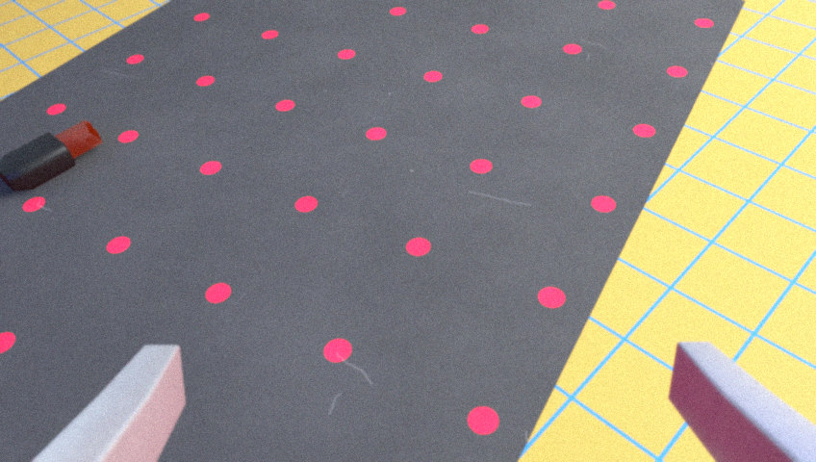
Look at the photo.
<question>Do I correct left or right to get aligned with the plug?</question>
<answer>left</answer>
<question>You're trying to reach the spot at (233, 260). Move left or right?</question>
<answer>left</answer>
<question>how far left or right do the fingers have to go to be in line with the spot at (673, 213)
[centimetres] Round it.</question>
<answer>right: 10 centimeters</answer>
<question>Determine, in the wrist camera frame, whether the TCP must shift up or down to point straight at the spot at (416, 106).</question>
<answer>up</answer>
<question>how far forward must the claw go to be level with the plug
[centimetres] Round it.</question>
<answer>16 centimeters</answer>
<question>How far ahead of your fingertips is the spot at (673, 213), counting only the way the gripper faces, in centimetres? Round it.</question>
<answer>12 centimeters</answer>
